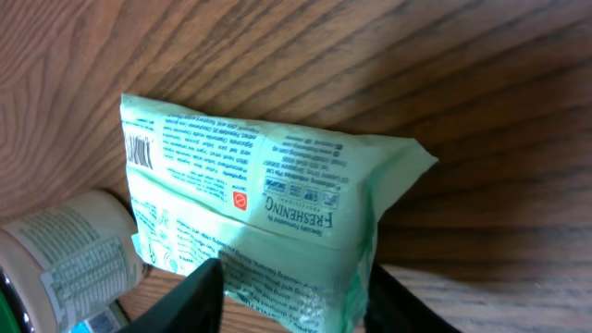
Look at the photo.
pixel (475, 70) camera distance = 7.4 centimeters
lens-to-pixel (276, 202) distance = 8.7 centimeters
pixel (420, 272) camera distance = 9.7 centimeters
pixel (249, 227) z distance from camera = 9.4 centimeters
pixel (339, 173) depth (from camera) = 8.0 centimeters
viewer distance to pixel (432, 54) = 7.8 centimeters
